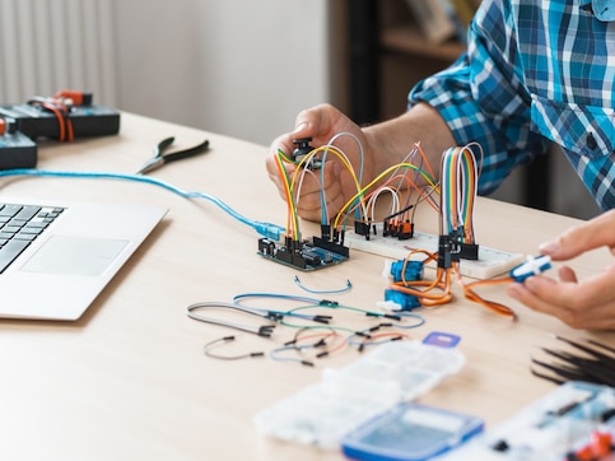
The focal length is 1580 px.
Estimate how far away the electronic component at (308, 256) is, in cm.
144.4
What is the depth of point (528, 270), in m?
1.282
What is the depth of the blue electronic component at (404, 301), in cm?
133.2
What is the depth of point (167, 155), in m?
1.803
